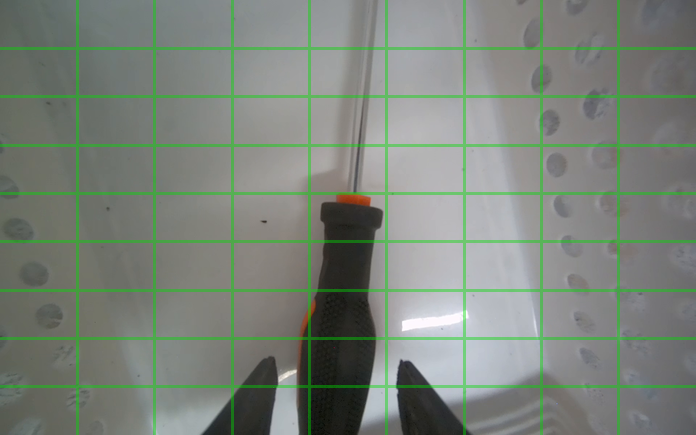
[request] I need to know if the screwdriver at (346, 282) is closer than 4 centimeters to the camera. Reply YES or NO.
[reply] NO
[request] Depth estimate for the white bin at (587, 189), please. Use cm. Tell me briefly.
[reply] 8.3 centimeters.
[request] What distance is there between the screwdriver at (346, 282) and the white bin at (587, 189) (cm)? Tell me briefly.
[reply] About 8.8 centimeters.
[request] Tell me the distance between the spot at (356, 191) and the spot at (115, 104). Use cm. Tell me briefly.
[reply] Around 10.5 centimeters, point to point.
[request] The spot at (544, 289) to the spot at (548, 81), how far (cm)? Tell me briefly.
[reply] Around 8.1 centimeters, point to point.
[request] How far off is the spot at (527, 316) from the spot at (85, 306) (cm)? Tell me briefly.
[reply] 19.4 centimeters or so.
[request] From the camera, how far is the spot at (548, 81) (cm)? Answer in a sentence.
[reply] I'd estimate 8.5 centimeters.
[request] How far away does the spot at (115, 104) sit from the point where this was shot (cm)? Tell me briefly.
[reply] 10.0 centimeters, roughly.
